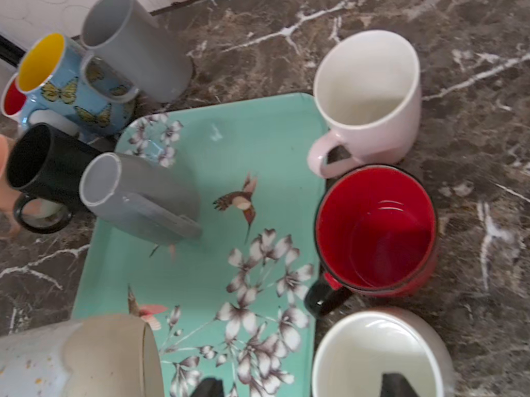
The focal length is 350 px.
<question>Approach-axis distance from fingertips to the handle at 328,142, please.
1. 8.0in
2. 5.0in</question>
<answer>1</answer>
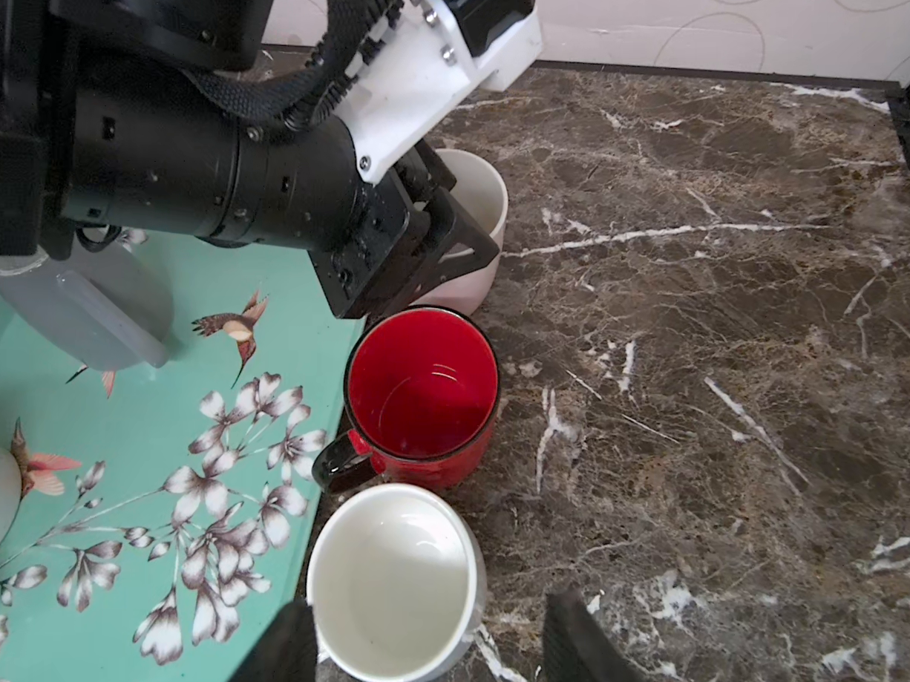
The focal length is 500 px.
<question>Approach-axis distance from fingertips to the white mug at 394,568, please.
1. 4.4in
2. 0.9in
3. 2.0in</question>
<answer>1</answer>
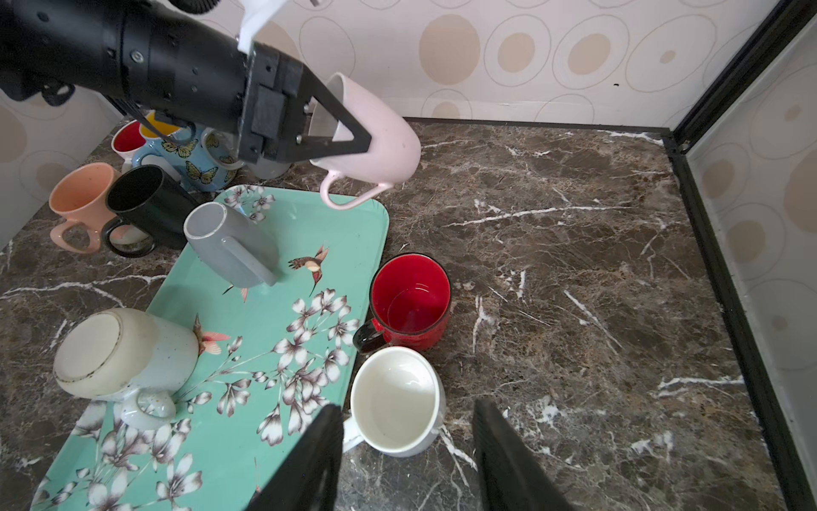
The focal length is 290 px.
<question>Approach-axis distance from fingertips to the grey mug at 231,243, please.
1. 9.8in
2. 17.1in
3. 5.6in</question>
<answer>1</answer>
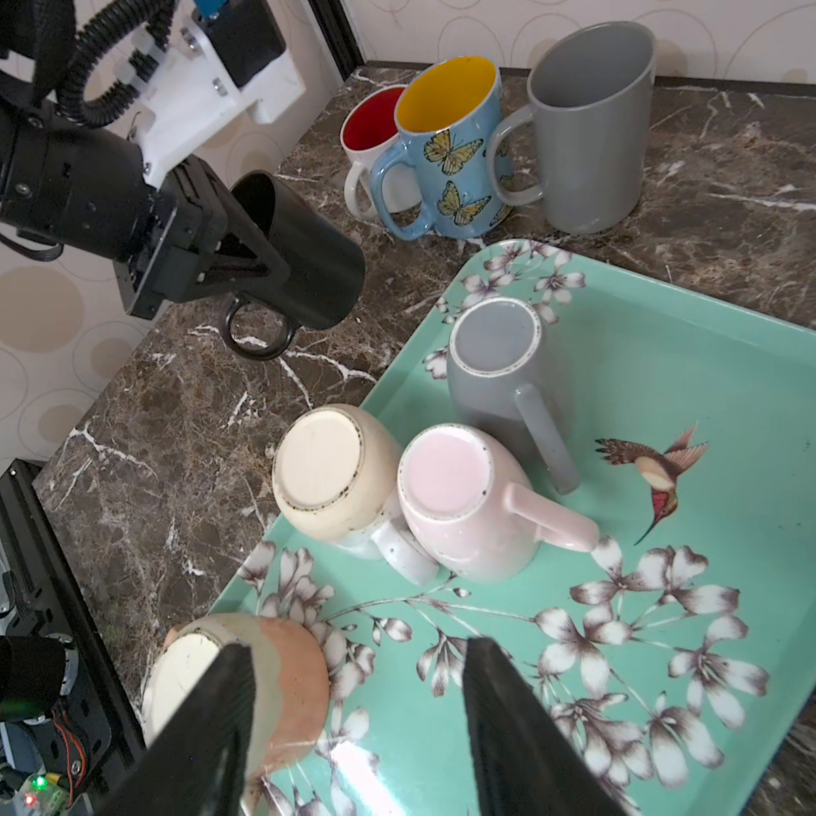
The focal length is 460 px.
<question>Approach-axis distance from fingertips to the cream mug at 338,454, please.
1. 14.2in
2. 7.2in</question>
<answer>2</answer>
